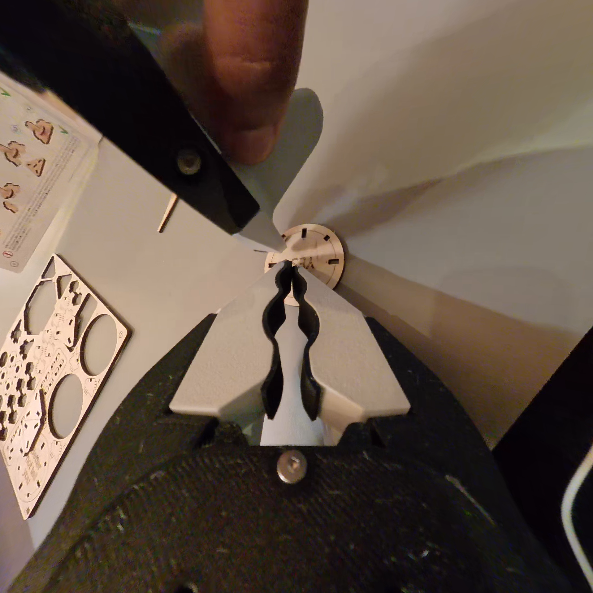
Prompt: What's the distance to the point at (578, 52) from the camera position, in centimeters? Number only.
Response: 11.8

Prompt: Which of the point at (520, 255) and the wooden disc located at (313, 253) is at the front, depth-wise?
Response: point at (520, 255)

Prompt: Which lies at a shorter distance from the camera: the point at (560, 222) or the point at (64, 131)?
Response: point at (560, 222)

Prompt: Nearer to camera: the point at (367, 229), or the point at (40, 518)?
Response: point at (367, 229)

